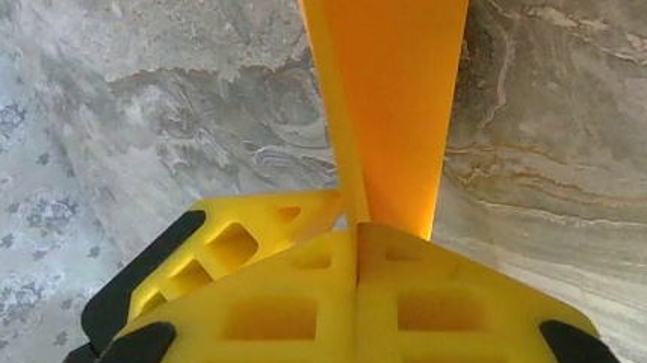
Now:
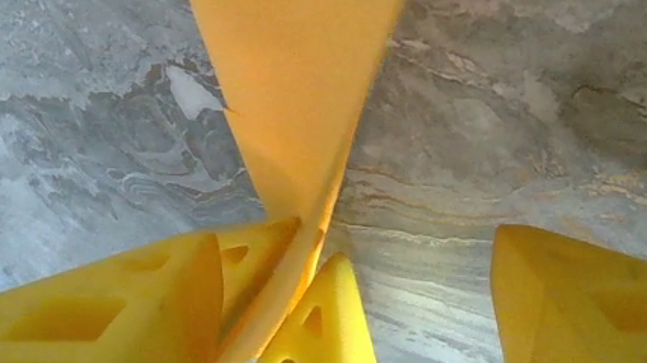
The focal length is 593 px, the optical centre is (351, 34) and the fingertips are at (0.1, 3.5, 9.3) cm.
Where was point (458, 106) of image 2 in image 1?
[630, 86]
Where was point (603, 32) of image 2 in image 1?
out of view
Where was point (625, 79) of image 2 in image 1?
out of view
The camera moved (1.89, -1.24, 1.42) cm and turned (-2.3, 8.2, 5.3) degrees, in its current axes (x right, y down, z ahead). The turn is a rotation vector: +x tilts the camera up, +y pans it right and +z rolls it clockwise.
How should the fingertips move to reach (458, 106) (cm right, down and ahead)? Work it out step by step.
Match in image 1: (630, 86)
Lens distortion: small
Corrected for the turn = (630, 86) rotated by (2.3, -8.2, -5.3) degrees = (534, 39)
Shift in x = 534 - 458 = 76 px
Pixels from centre = 534 - 351 = 183 px
Depth = (focal length * move right - pixels from centre * move ahead) / shift = (593 * 1.89 - 183 * 1.42) / 76 = (1120.77 - 259.86) / 76 = 860.91 / 76 = 11.3 cm
Right of the camera = (x - centre x) * depth / focal length = (458 - 351) * 11.3 / 593 = 2.0 cm
Down from the camera = (y - centre y) * depth / focal length = (106 - 34) * 11.3 / 593 = 1.4 cm
Offset = (right, down, depth) - fingertips = (2.0, 1.4, 11.3) - (0.1, 3.5, 9.3) = (1.9, -2.1, 2.0) cm
Is that point where the fingertips would close? no
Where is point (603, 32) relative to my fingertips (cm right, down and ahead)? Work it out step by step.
Match in image 1: out of view, so can't triangulate
Depth by eye: about 8.7 cm
Right of the camera = (x - centre x) * depth / focal length = (603 - 351) * 8.7 / 593 = 3.7 cm
Down from the camera = (y - centre y) * depth / focal length = (32 - 34) * 8.7 / 593 = 0.0 cm
Offset = (right, down, depth) - fingertips = (3.7, 0.0, 8.7) - (0.1, 3.5, 9.3) = (3.6, -3.5, -0.6) cm
Is that point where the fingertips would close? no
